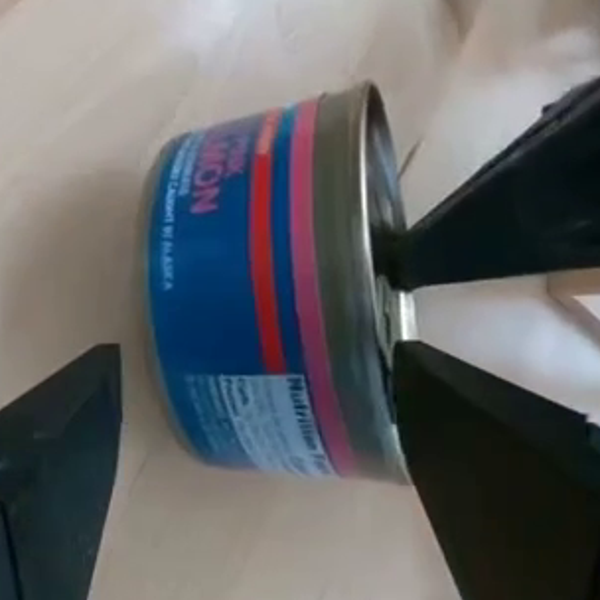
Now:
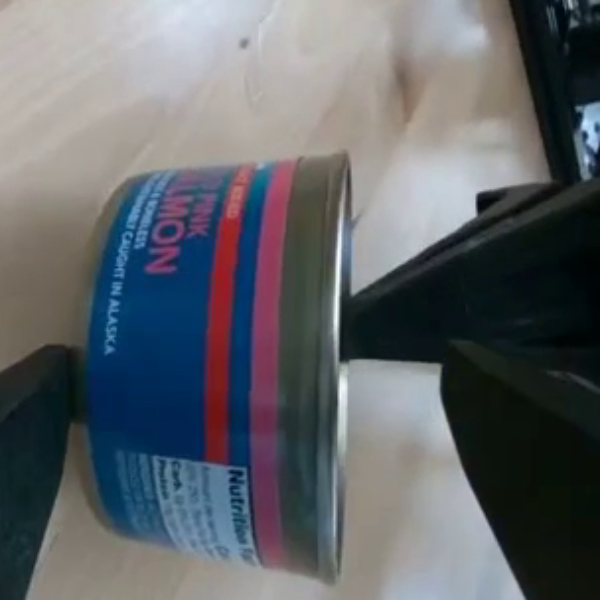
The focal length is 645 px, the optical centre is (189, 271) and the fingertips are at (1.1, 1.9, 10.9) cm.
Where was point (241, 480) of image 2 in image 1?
[300, 387]
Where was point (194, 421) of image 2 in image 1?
[250, 340]
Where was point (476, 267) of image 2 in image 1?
[524, 176]
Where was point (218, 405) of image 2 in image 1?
[269, 322]
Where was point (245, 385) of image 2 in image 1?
[291, 303]
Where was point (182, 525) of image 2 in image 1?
[256, 440]
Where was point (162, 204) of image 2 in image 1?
[201, 153]
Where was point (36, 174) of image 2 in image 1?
[82, 136]
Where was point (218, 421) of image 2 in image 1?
[271, 337]
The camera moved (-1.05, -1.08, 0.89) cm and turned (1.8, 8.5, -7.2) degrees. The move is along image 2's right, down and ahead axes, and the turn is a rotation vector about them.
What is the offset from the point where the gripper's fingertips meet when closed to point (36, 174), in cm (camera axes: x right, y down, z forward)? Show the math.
Same point in image 1: (82, 136)
Lens distortion: small
With the camera's turn undone = (82, 136) rotated by (-1.8, -8.5, 7.2) degrees = (-1, 134)
Shift in y = 134 − 174 = -40 px
Pixels from centre = 134 − 271 = -137 px
Depth = (focal length × move down − pixels from centre × move ahead) ÷ shift = (645 × (-1.08) − (-137) × 0.89) ÷ (-40) = (-696.6 − (-121.93)) ÷ (-40) = -574.67 ÷ (-40) = 14.4 cm
Right of the camera = (x − centre x) × depth ÷ focal length = (36 − 189) × 14.4 ÷ 645 = -3.4 cm
Down from the camera = (y − centre y) × depth ÷ focal length = (174 − 271) × 14.4 ÷ 645 = -2.2 cm
From the fingertips = (right, down, depth) − fingertips = (-3.4, -2.2, 14.4) − (1.1, 1.9, 10.9) = (-4.5, -4.1, 3.5) cm
Would the fingertips close on that exact spot? no
